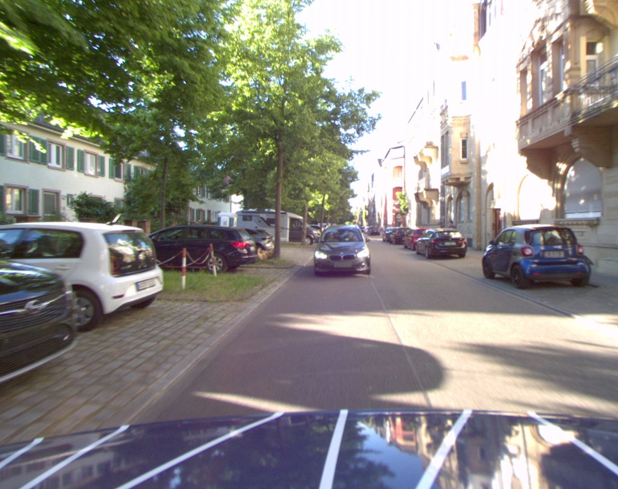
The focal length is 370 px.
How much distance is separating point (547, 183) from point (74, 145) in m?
25.1

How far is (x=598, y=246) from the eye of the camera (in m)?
9.96

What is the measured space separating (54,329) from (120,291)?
5.77 ft

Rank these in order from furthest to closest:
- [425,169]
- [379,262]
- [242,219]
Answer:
[425,169] > [242,219] > [379,262]

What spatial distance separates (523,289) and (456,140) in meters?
15.3

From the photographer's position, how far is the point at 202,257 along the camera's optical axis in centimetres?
1151

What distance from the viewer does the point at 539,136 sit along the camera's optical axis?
1110 cm

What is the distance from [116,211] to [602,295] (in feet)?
72.0

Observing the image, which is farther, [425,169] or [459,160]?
[425,169]

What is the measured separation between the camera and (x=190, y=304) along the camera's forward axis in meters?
7.70

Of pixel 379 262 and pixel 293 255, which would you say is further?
pixel 293 255

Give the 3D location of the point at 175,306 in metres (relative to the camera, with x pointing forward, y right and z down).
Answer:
(7.56, -2.55, 1.20)

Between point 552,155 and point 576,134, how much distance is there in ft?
10.4

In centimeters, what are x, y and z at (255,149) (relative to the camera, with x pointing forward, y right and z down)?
(1456, -199, -376)

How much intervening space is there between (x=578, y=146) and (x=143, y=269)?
36.4 feet

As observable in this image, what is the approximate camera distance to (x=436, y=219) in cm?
3028

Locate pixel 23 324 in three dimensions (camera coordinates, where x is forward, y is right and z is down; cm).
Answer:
(353, -247, 68)

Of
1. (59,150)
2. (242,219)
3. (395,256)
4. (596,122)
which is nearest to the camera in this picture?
(596,122)

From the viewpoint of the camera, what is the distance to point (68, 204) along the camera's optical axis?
75.4ft

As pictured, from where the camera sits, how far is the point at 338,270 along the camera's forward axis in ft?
36.6

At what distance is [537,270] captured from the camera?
8.00 m

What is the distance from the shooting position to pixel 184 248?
38.2 ft
